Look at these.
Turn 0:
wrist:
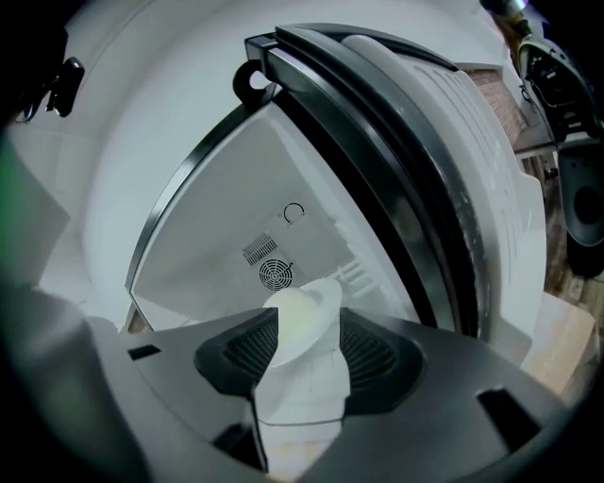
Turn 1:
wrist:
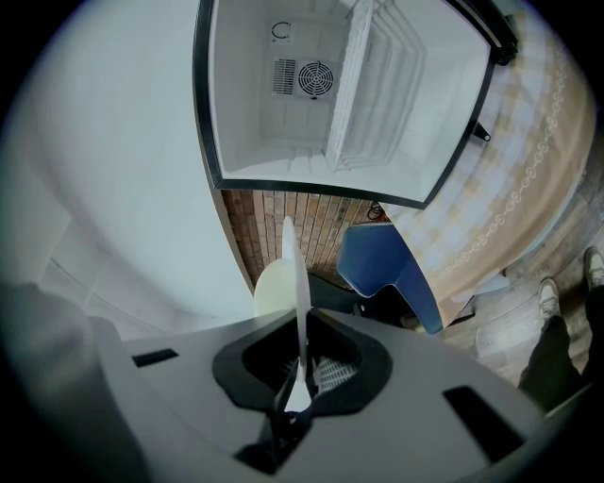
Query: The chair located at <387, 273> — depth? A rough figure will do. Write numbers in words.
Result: seven hundred thirty-four millimetres
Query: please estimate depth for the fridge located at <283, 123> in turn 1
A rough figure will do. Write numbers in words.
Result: two hundred ninety-eight millimetres
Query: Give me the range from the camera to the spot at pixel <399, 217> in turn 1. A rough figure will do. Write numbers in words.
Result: three hundred ninety-eight millimetres
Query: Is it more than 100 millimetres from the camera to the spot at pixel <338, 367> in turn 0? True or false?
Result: true
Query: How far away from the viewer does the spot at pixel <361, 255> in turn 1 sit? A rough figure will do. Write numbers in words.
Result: six hundred eighty-two millimetres
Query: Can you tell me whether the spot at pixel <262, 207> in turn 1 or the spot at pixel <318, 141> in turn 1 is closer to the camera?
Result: the spot at pixel <318, 141> in turn 1
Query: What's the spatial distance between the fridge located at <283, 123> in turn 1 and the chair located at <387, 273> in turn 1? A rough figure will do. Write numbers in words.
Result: eight hundred forty-two millimetres
